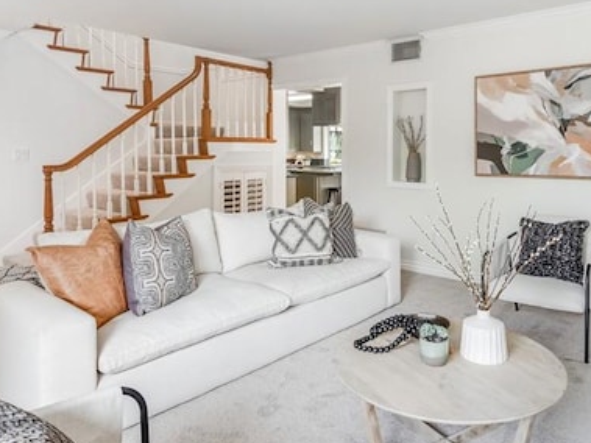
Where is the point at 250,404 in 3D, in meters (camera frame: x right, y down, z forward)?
(-0.21, 0.90, 2.51)

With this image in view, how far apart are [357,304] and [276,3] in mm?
2489

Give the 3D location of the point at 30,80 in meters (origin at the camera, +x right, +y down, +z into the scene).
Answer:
(-2.68, -1.47, 5.28)

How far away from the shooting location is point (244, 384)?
2718 mm

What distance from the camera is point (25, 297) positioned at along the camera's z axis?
2395 millimetres

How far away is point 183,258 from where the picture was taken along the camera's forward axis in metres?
2.86

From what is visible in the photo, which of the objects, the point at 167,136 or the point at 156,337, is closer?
the point at 156,337

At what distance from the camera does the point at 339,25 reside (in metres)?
4.43

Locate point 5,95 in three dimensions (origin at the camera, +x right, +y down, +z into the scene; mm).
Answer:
(-2837, -1270, 5157)

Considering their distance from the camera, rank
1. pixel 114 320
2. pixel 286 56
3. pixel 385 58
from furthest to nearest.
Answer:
pixel 286 56, pixel 385 58, pixel 114 320

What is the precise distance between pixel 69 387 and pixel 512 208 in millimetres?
3565

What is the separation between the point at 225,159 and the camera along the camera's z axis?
19.4 ft

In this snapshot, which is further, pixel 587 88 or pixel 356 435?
pixel 587 88

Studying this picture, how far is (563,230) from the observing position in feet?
10.2

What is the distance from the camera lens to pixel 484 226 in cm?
434

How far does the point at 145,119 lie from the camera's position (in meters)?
5.57

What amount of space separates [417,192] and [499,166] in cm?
97

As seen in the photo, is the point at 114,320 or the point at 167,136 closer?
the point at 114,320

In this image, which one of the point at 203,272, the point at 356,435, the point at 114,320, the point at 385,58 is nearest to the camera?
the point at 356,435

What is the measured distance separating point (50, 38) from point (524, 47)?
4800 mm

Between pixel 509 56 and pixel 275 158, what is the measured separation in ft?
10.8

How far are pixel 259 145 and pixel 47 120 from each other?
227 cm

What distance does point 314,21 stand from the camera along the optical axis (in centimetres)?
431
